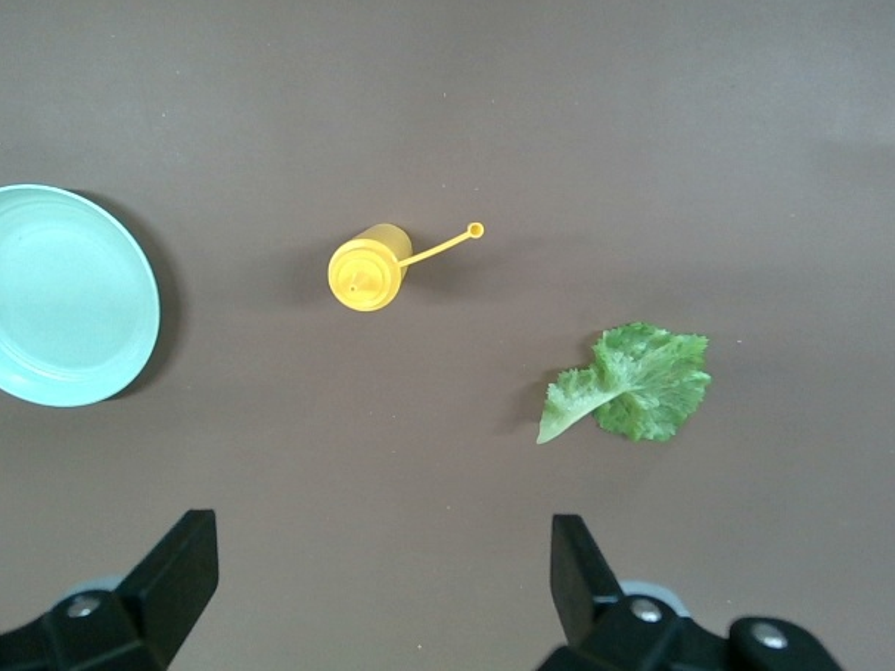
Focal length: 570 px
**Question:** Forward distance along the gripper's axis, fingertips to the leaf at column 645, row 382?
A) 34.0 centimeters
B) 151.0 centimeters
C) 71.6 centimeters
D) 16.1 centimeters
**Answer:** A) 34.0 centimeters

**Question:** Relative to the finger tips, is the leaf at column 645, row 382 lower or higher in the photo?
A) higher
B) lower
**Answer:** A) higher

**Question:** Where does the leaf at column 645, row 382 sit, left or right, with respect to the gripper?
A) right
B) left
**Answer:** A) right

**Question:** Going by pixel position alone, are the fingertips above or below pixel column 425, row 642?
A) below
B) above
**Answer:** B) above

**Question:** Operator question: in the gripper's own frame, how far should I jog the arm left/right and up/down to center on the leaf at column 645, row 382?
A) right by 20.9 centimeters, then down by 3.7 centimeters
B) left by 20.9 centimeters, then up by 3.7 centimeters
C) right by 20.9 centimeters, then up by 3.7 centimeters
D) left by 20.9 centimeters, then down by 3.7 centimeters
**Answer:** A) right by 20.9 centimeters, then down by 3.7 centimeters

